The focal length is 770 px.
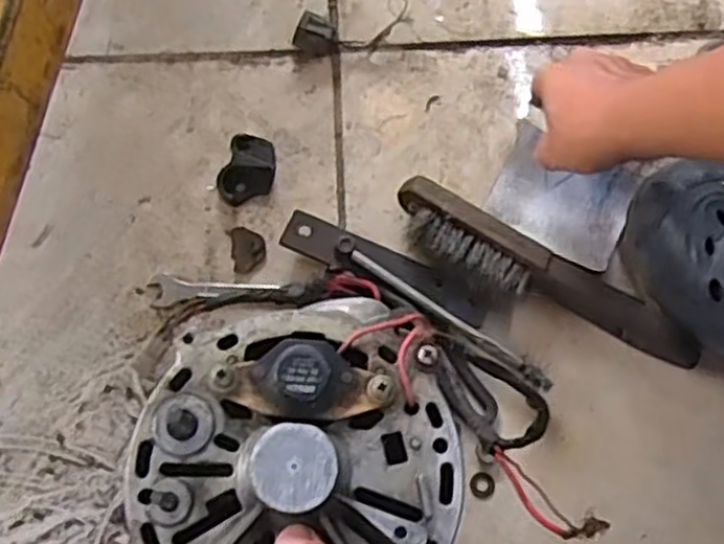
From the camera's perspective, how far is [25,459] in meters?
0.54

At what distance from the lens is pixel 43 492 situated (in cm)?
53.3

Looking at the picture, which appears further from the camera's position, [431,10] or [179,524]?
[431,10]

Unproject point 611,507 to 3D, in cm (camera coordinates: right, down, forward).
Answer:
(17.3, 16.3, 53.5)

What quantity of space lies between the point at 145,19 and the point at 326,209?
0.703ft

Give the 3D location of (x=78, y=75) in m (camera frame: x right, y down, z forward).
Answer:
(-0.222, -0.154, 0.607)

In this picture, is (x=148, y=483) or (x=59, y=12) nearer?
(x=148, y=483)

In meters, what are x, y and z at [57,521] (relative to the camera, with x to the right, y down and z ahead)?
(-0.209, 0.171, 0.528)

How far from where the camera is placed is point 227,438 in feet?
1.04

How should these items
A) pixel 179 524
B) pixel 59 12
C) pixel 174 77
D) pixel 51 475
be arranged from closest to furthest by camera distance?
pixel 179 524 → pixel 59 12 → pixel 51 475 → pixel 174 77

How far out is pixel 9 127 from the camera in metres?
0.45

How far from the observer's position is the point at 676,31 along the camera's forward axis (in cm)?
62.6

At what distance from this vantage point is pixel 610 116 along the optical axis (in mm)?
429

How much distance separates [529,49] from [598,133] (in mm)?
209

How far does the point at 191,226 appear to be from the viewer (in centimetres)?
58.2

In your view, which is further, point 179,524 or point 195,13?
point 195,13

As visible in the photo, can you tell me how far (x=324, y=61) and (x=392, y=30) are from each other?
61 millimetres

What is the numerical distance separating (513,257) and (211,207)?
0.745 ft

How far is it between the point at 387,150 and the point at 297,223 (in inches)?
3.74

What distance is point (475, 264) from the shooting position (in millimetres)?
538

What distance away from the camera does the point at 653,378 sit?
561mm

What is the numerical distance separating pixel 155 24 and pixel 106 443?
327 millimetres

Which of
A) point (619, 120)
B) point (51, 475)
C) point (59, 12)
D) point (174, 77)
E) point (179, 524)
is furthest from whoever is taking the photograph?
point (174, 77)
